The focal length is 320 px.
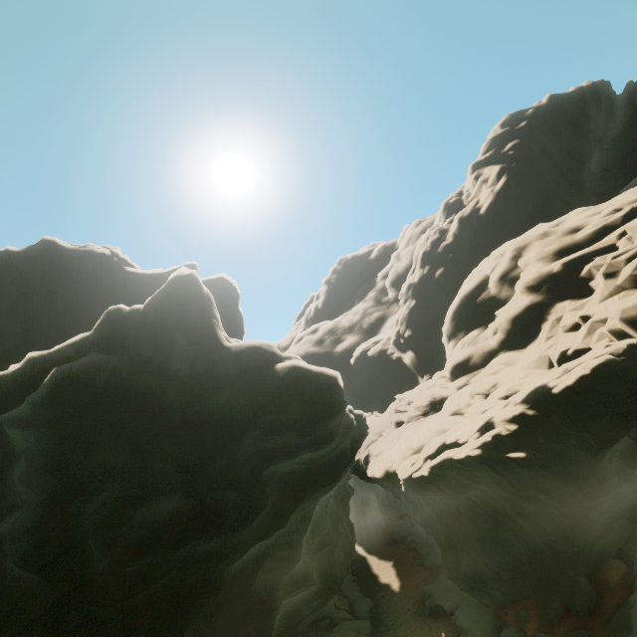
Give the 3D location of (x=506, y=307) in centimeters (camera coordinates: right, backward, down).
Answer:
(1499, -2545, -91)

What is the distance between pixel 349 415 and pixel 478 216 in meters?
43.9

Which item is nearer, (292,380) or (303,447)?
(292,380)

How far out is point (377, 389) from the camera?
6041 centimetres

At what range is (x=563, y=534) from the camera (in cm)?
1446

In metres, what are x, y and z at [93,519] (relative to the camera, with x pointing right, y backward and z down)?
(-4.99, -7.05, 4.44)

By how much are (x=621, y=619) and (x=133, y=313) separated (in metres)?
19.3

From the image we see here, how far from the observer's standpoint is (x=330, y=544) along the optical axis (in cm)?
1975

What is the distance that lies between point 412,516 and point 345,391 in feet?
147

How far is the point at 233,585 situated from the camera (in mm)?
9938

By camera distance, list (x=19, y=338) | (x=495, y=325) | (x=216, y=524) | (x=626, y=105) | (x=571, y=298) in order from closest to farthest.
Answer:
(x=216, y=524)
(x=571, y=298)
(x=495, y=325)
(x=19, y=338)
(x=626, y=105)

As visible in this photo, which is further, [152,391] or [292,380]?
[152,391]

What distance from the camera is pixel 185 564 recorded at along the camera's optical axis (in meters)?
7.65

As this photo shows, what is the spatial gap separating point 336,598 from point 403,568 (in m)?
8.66

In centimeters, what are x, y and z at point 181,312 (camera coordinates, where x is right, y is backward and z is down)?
(-383, -892, -18)

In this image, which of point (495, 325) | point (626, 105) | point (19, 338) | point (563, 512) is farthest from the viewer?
point (626, 105)

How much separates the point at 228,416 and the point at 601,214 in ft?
85.3

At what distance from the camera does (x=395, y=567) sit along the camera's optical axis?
30.6 m

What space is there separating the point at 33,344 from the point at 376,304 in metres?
63.8

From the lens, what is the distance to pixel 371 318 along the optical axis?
74875 mm

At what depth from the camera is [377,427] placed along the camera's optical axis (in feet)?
129

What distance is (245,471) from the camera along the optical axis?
8852mm

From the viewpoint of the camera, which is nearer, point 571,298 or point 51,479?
point 51,479
